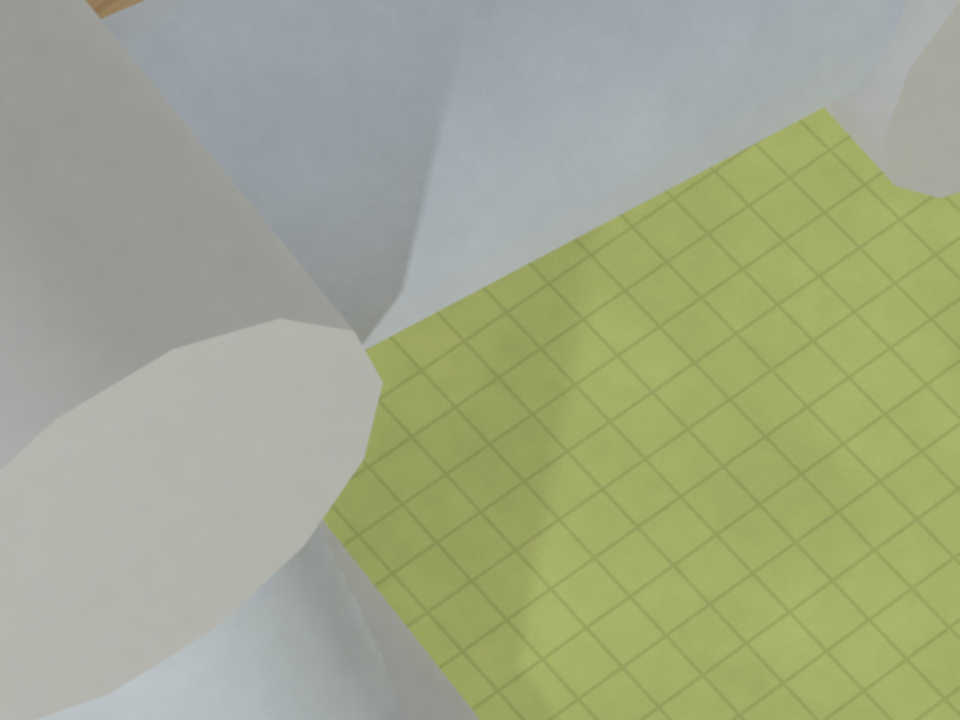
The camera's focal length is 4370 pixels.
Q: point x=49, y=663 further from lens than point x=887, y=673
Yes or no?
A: No.
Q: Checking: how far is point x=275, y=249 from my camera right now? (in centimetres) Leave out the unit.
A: 76.1
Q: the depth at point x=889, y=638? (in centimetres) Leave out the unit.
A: 124.0
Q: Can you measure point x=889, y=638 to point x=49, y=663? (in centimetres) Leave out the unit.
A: 50.1
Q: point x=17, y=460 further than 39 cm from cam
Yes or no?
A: Yes.
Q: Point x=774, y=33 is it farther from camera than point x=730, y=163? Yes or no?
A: No.
